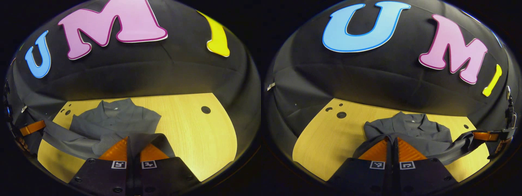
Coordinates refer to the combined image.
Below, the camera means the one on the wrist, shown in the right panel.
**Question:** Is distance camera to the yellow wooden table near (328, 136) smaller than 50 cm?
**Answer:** yep

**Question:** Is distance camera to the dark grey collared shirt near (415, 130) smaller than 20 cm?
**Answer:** nope

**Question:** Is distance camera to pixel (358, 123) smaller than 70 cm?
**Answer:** yep

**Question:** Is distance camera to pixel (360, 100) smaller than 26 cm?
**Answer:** nope

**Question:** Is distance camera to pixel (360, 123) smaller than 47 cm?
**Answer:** yep

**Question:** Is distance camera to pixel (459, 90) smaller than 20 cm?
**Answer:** nope

